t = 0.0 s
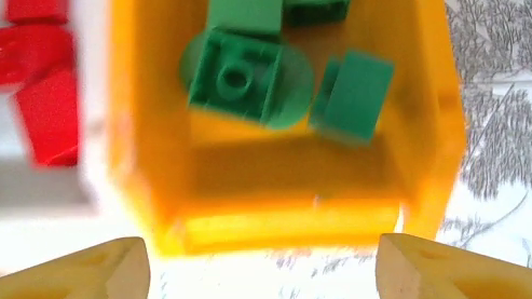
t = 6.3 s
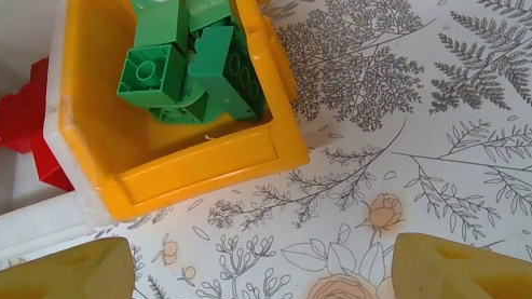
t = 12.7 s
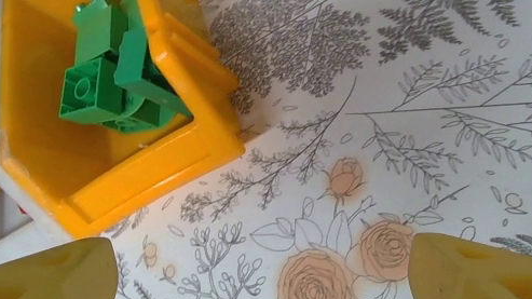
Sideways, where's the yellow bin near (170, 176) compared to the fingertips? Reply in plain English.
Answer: For the yellow bin near (170, 176): 4.8 cm left.
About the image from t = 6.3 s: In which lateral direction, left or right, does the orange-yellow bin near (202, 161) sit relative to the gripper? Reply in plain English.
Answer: Confirmed: left.
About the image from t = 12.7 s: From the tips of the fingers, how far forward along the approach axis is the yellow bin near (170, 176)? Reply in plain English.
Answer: Around 11.9 cm to go.
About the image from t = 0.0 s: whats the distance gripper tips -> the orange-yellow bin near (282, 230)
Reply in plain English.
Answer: The fingertips are 8.4 cm from the orange-yellow bin near (282, 230).
